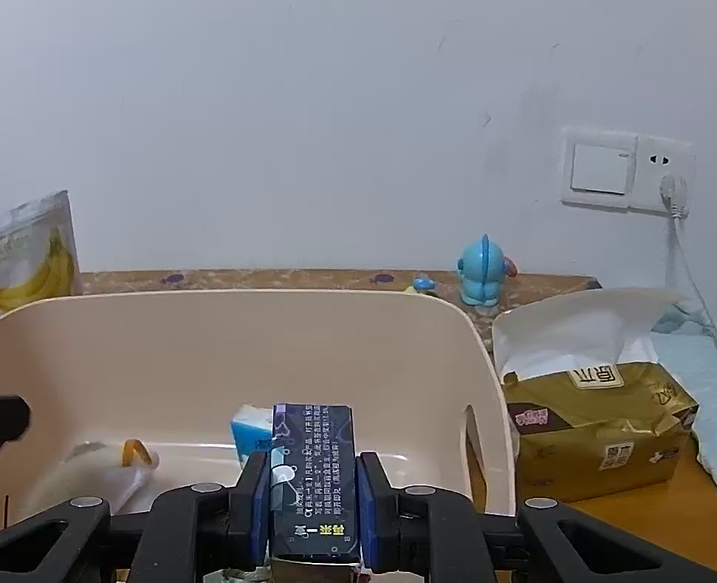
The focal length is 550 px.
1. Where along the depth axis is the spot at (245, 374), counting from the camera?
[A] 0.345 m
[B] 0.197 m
A
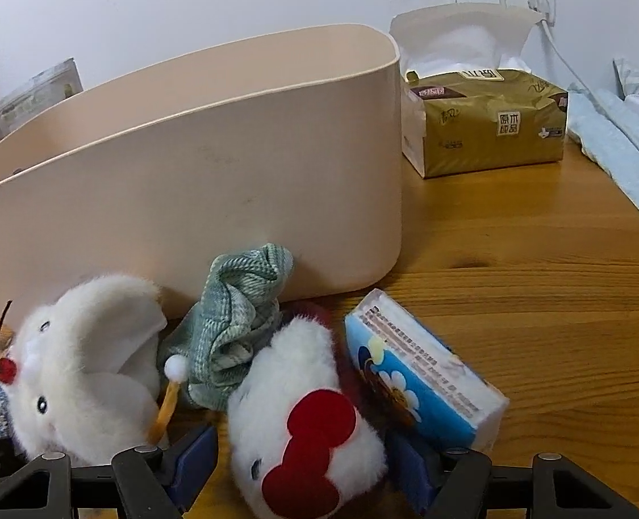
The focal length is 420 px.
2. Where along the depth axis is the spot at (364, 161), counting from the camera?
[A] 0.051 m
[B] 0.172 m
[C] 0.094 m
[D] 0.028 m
B
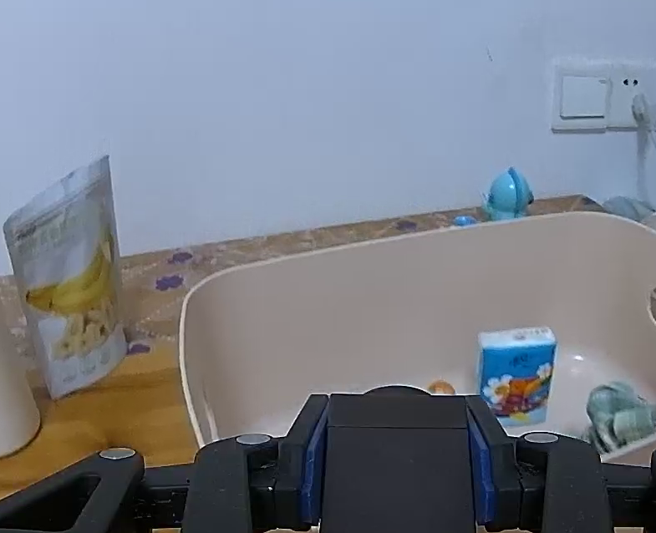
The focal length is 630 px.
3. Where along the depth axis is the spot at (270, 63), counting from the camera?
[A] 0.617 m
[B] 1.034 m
A
